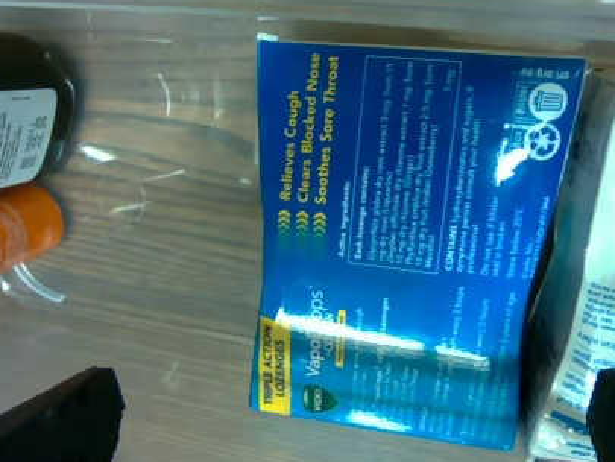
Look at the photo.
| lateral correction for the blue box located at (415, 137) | right |
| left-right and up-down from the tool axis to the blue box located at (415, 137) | right 1.7 cm / up 3.8 cm |
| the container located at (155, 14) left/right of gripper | left |
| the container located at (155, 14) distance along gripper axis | 10.3 cm |
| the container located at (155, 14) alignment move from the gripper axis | left 6.4 cm / up 6.5 cm |
